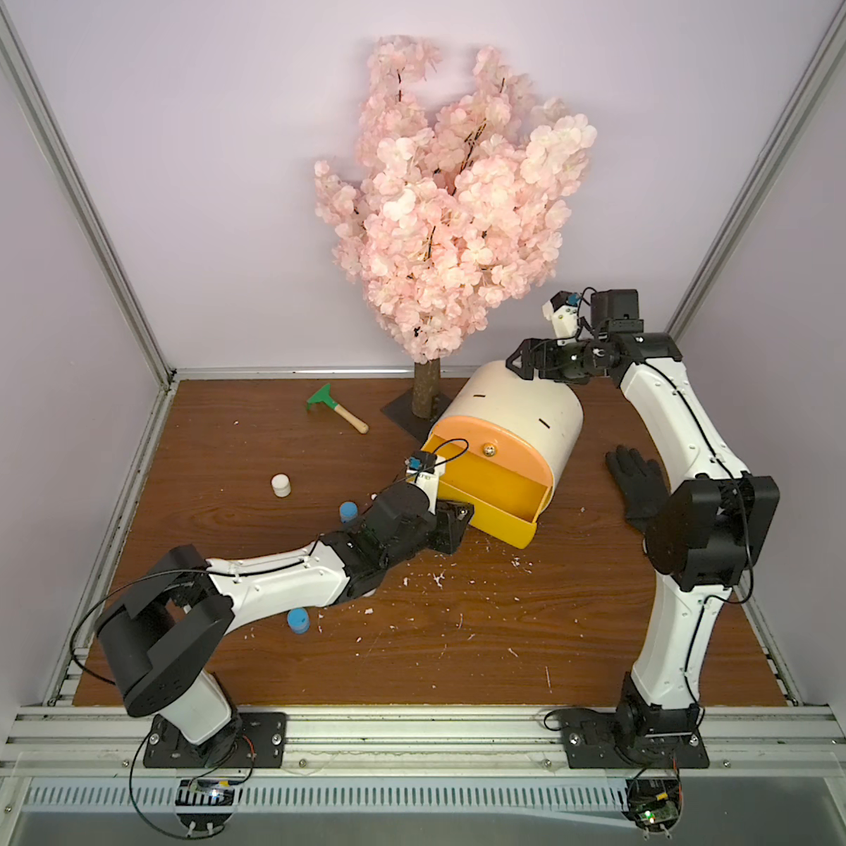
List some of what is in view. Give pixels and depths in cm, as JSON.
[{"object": "green toy hammer", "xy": [325, 393], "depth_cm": 115.0}, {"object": "pink cherry blossom tree", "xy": [430, 250], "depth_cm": 68.4}]
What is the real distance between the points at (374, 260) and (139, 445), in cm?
76.8
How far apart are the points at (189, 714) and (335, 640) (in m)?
0.31
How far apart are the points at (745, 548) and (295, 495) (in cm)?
72.9
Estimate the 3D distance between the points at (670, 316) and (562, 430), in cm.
51.1
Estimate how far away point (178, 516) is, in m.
0.99
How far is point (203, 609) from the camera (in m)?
0.45
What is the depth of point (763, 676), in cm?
82.1
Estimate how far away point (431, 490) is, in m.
0.75
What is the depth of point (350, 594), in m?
0.63
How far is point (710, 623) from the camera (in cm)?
58.8
